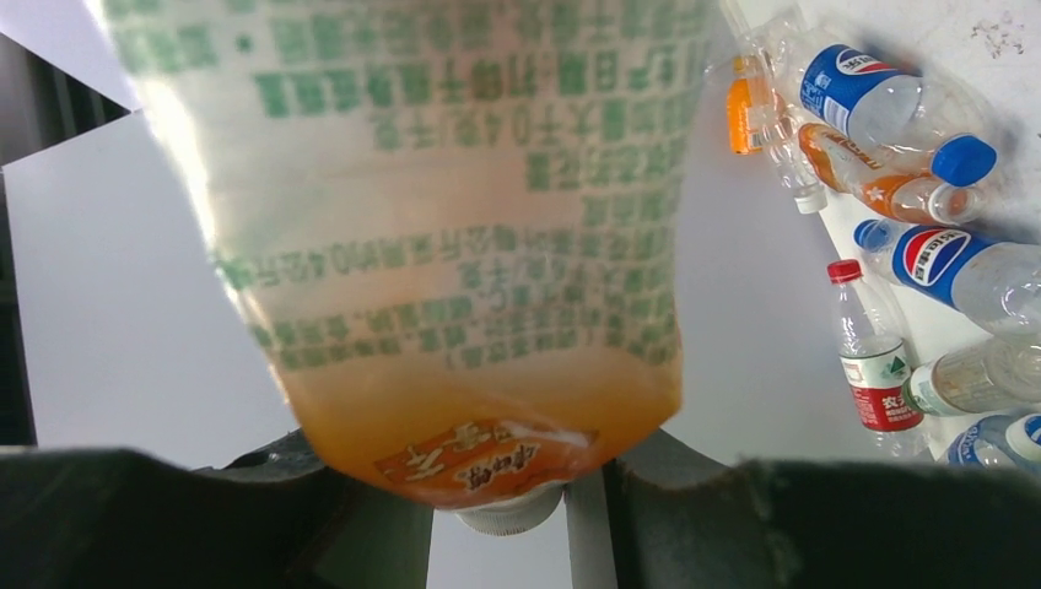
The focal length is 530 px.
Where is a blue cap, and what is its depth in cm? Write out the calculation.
Location: (966, 158)
Edge pixels: (940, 147), (987, 174)
Span in pixels = sqrt((987 - 940)^2 + (174 - 147)^2) = 54 px
Real span: about 3.5 cm
Depth = focal length * real span / span in pixels = 530 * 3.5 / 54 = 34.4 cm
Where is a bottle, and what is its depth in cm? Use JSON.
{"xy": [873, 352], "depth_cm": 57.2}
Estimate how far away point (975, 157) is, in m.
0.345
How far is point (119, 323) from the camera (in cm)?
76.9
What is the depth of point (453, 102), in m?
0.054
